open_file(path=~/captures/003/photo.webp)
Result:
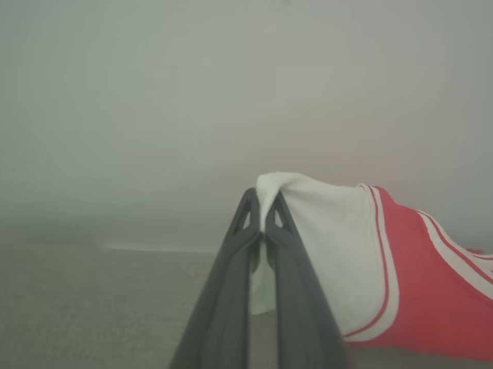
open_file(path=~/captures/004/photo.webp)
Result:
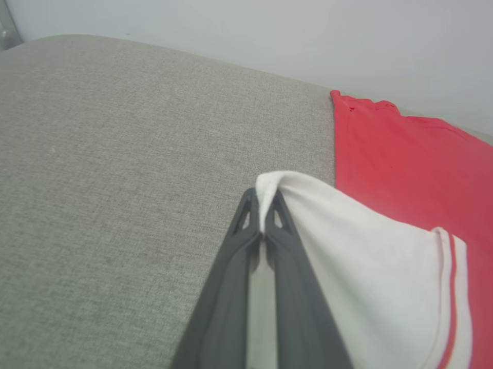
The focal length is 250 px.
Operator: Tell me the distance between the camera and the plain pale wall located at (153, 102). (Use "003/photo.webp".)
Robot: 325 mm
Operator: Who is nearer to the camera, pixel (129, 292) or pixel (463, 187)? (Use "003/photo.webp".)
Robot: pixel (129, 292)
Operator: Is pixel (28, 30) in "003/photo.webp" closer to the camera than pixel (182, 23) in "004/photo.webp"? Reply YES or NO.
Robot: YES
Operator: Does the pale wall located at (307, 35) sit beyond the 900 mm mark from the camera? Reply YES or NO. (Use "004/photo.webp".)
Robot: NO
